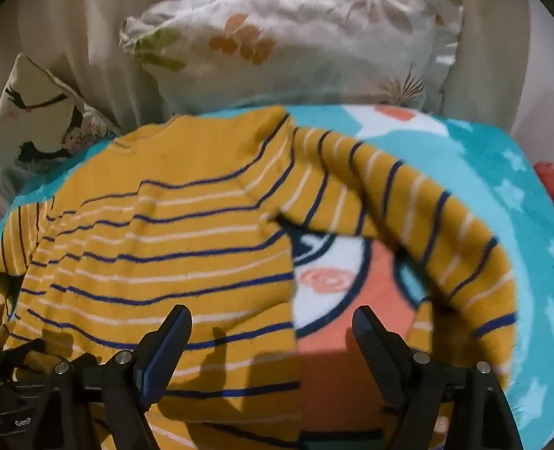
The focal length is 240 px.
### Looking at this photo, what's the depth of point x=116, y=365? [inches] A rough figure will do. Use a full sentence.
The distance between the lens and point x=116, y=365 is 2 inches.

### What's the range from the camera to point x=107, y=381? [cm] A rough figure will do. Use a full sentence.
From where the picture was taken, point x=107, y=381 is about 5 centimetres away.

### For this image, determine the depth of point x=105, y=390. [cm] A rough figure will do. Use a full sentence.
Point x=105, y=390 has a depth from the camera of 5 centimetres.

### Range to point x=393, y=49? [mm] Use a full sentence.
The range from the camera to point x=393, y=49 is 197 millimetres.

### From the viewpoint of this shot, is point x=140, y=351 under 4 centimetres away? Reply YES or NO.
NO.

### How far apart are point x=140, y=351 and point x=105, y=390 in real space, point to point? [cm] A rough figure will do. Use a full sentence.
A straight line from point x=140, y=351 to point x=105, y=390 would be 2 centimetres long.

